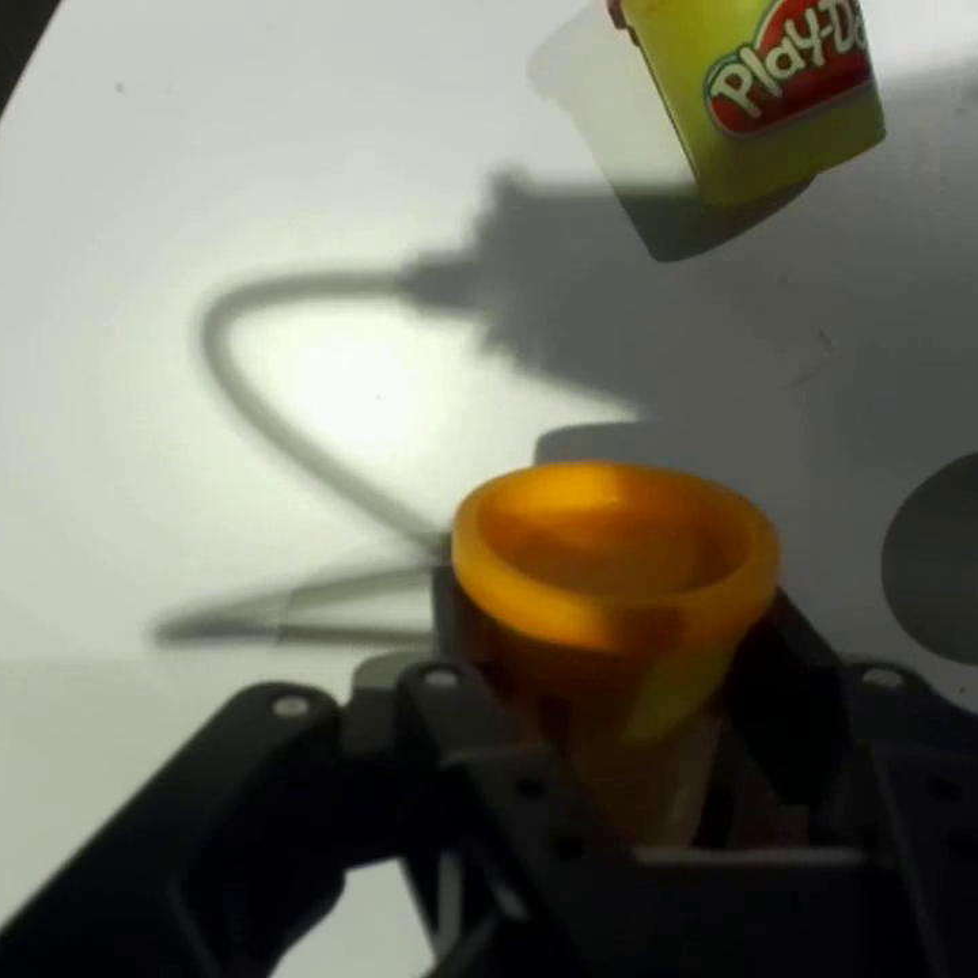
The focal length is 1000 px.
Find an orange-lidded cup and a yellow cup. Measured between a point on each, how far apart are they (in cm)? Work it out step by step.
Orange-lidded cup: pixel (614, 554), depth ≈ 17.5 cm
Yellow cup: pixel (759, 63), depth ≈ 19.5 cm
Difference in the image plane ≈ 10.0 cm
Depth difference = 19.5 - 17.5 = 2.0 cm
Total distance = √(difference in the image plane² + depth difference²) = √(10.0² + 2.0²) = 10.2 cm
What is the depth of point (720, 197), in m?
0.216
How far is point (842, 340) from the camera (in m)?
0.241
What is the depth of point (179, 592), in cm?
26.2
